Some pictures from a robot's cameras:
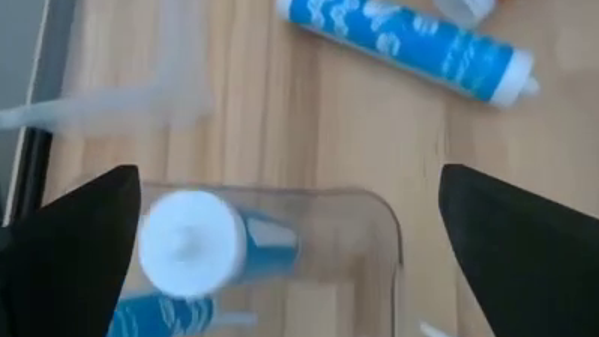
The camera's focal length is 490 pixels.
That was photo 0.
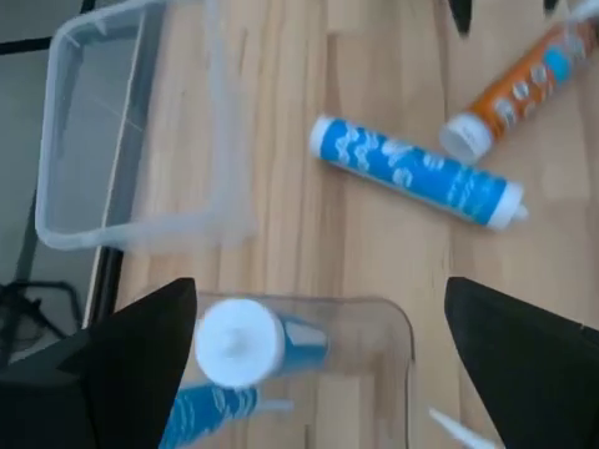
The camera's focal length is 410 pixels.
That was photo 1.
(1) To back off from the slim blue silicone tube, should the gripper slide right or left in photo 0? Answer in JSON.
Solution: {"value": "left"}
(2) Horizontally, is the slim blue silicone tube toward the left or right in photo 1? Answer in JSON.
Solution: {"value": "right"}
